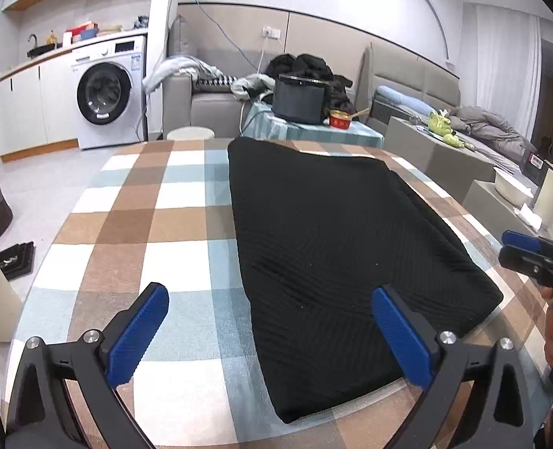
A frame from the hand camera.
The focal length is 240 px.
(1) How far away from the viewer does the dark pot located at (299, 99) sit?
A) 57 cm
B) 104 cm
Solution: B)
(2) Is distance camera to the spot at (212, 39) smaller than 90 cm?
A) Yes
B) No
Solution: B)
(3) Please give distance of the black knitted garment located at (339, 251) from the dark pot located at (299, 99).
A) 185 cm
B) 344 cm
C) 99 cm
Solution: C)
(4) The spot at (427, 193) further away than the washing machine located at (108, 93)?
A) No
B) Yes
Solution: A)
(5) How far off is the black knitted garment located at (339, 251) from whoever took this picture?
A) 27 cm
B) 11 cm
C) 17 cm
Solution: A)
